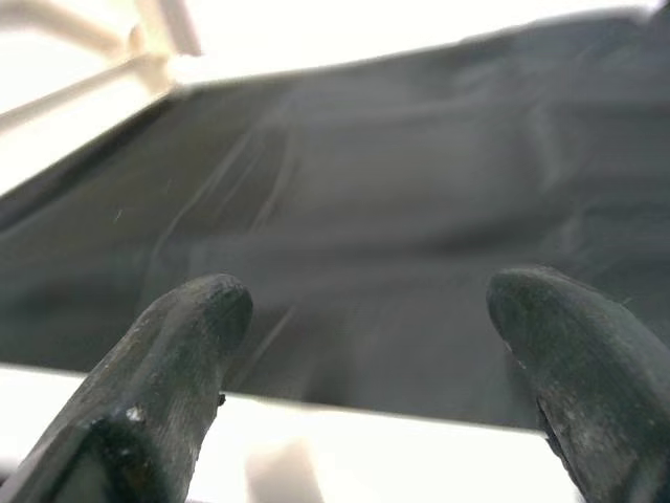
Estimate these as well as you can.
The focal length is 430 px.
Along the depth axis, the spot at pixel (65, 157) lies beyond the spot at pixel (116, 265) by 18 centimeters.
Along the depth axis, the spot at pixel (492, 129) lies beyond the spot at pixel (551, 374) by 19 centimeters.
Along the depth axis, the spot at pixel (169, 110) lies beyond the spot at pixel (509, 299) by 37 centimeters.
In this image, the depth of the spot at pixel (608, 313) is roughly 7 centimeters.
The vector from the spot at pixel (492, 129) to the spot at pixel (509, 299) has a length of 20 centimeters.
